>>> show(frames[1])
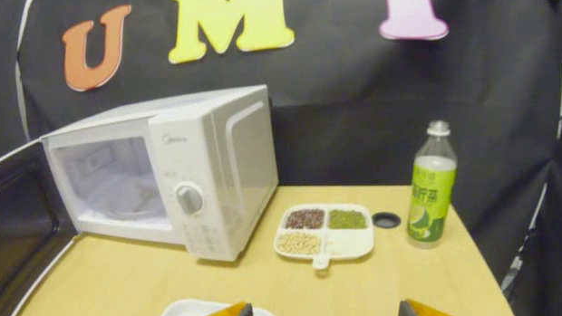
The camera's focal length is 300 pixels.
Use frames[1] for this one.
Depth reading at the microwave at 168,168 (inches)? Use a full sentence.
The distance from the camera to the microwave at 168,168 is 13.9 inches.
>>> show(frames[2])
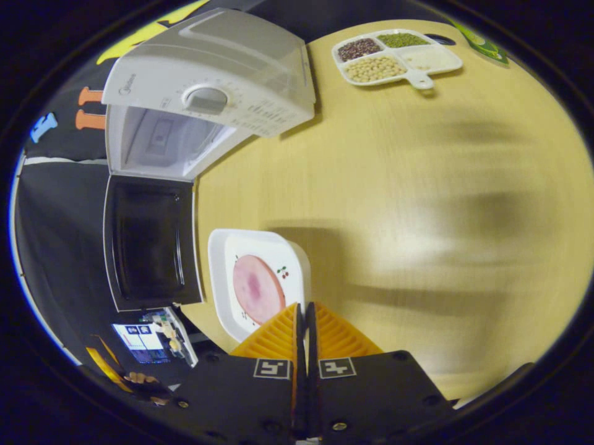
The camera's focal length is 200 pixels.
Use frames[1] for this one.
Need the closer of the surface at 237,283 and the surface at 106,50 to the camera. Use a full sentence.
Between the surface at 237,283 and the surface at 106,50, the lens is nearest to the surface at 237,283.
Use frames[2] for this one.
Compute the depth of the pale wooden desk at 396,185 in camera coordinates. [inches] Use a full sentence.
The distance between the camera and the pale wooden desk at 396,185 comes out to 6.2 inches.
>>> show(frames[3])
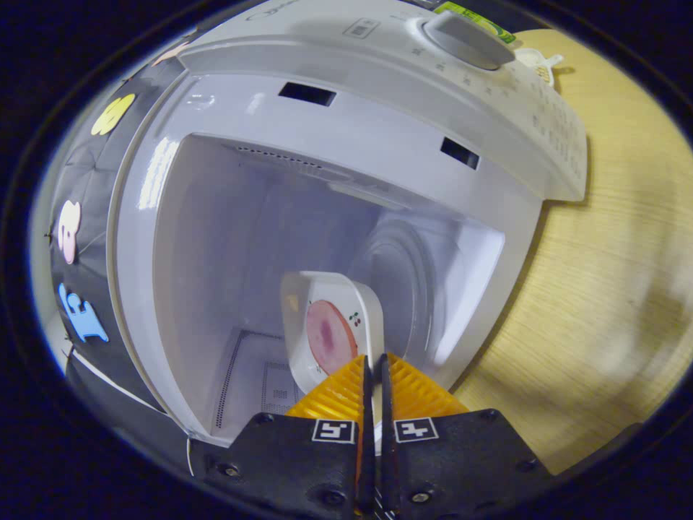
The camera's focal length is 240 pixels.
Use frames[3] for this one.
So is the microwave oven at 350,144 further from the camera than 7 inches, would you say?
no
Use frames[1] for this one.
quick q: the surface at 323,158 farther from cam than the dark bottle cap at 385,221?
yes
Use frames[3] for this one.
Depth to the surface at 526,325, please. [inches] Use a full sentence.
Seen from the camera, the surface at 526,325 lies at a depth of 4.7 inches.
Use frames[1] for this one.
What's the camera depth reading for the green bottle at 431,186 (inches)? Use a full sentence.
From where the picture was taken, the green bottle at 431,186 is about 13.8 inches away.
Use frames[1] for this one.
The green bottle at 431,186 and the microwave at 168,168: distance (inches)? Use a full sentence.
Going straight from the green bottle at 431,186 to the microwave at 168,168 covers 13.7 inches.
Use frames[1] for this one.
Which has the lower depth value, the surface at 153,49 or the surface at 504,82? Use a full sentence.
Comparing the surface at 153,49 with the surface at 504,82, the nearer to the camera is the surface at 504,82.
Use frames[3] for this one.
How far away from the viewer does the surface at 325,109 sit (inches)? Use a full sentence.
The camera depth at the surface at 325,109 is 3.0 inches.
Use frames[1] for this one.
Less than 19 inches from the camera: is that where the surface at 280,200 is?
no
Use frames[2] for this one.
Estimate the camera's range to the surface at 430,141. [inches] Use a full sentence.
From where the picture was taken, the surface at 430,141 is about 5.2 inches away.
